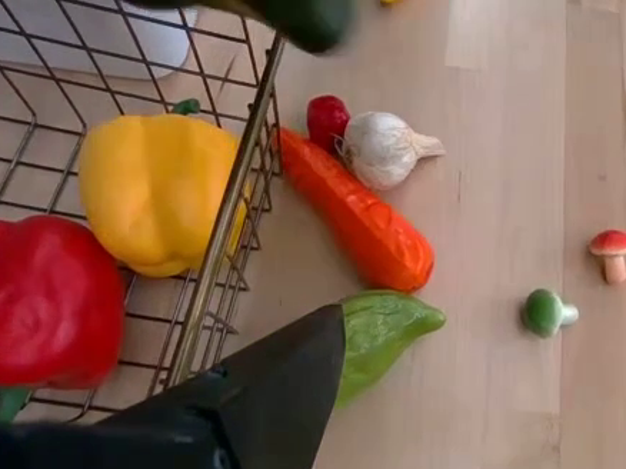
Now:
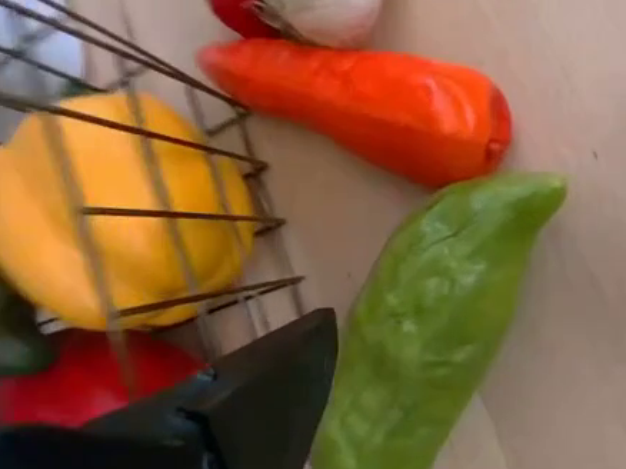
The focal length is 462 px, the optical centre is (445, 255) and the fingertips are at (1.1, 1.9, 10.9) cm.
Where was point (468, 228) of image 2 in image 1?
[395, 314]
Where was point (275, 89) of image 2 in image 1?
[321, 182]
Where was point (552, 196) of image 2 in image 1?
[437, 323]
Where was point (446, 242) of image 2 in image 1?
[382, 315]
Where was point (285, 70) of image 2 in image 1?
[332, 178]
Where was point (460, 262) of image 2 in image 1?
[384, 328]
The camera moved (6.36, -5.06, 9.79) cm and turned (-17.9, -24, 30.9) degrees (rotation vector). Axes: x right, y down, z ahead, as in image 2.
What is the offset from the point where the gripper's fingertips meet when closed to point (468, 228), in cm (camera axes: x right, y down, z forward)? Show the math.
In image 1: (395, 314)
Lens distortion: small
Without the rotation = (395, 314) rotated by (17.9, 24, -30.9) degrees = (586, 137)
Shift in x = 586 − 468 = 118 px
Pixels from centre = 586 − 445 = 141 px
Depth = (focal length × move right − pixels from centre × move ahead) ÷ shift = (462 × 6.36 − 141 × 9.79) ÷ 118 = (2938.32 − 1380.39) ÷ 118 = 1557.93 ÷ 118 = 13.2 cm
Right of the camera = (x − centre x) × depth ÷ focal length = (468 − 445) × 13.2 ÷ 462 = 0.7 cm
Down from the camera = (y − centre y) × depth ÷ focal length = (228 − 255) × 13.2 ÷ 462 = -0.8 cm
From the fingertips = (right, down, depth) − fingertips = (0.7, -0.8, 13.2) − (1.1, 1.9, 10.9) = (-0.4, -2.7, 2.3) cm
Is that point where the fingertips would close? no
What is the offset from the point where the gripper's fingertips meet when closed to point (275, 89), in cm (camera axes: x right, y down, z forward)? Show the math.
In image 1: (321, 182)
Lens distortion: small
Without the rotation = (321, 182) rotated by (17.9, 24, -30.9) degrees = (447, 61)
Shift in x = 447 − 275 = 172 px
Pixels from centre = 447 − 445 = 2 px
Depth = (focal length × move right − pixels from centre × move ahead) ÷ shift = (462 × 6.36 − 2 × 9.79) ÷ 172 = (2938.32 − 19.58) ÷ 172 = 2918.74 ÷ 172 = 17.0 cm
Right of the camera = (x − centre x) × depth ÷ focal length = (275 − 445) × 17.0 ÷ 462 = -6.3 cm
Down from the camera = (y − centre y) × depth ÷ focal length = (89 − 255) × 17.0 ÷ 462 = -6.1 cm
From the fingertips = (right, down, depth) − fingertips = (-6.3, -6.1, 17.0) − (1.1, 1.9, 10.9) = (-7.4, -8.0, 6.1) cm
Is that point where the fingertips would close? no
